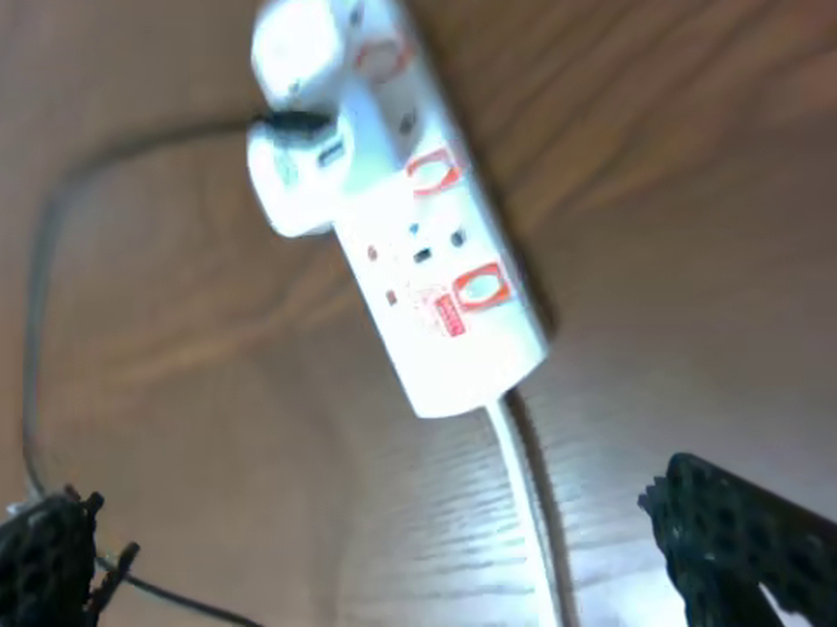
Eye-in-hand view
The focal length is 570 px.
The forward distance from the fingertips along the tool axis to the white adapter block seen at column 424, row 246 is 177 millimetres.
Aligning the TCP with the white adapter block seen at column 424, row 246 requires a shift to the right.
